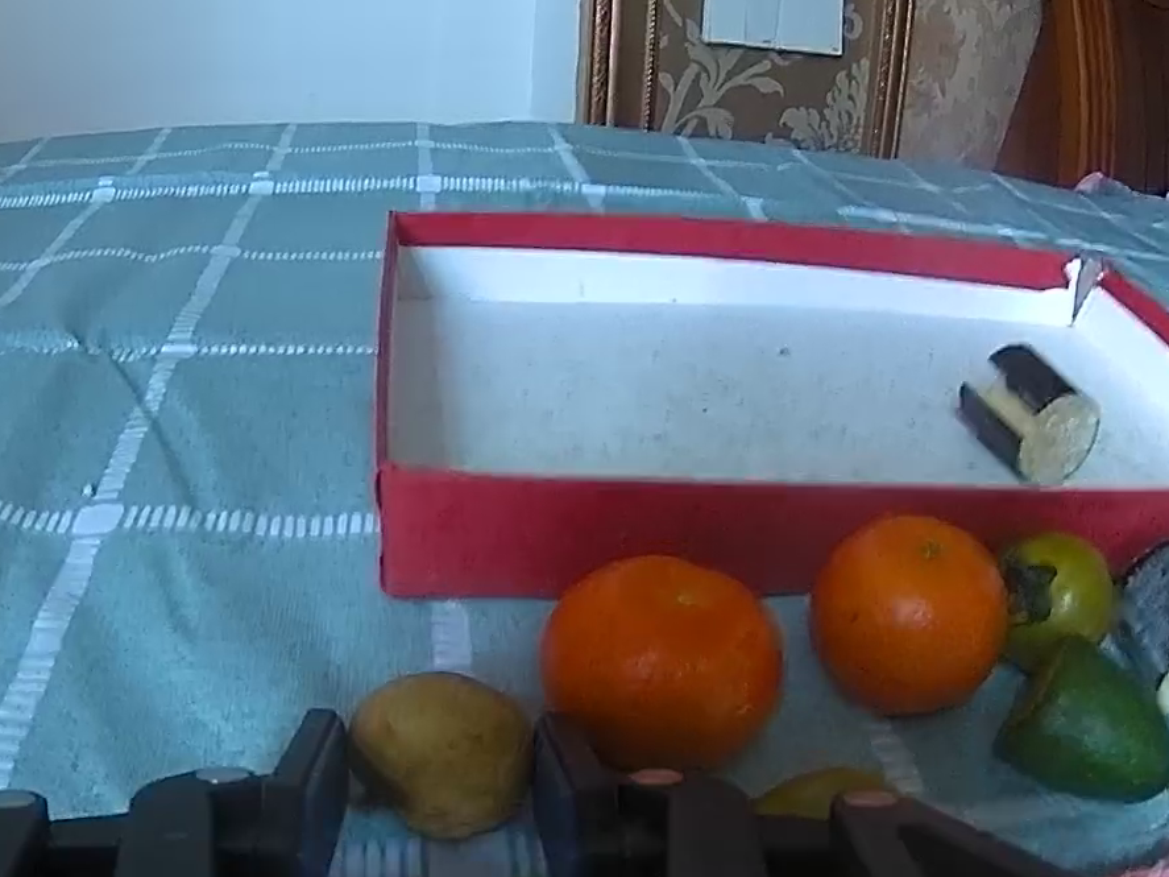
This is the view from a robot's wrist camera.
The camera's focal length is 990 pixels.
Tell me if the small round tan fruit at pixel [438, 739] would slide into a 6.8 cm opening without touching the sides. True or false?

true

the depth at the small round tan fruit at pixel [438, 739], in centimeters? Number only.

14.4

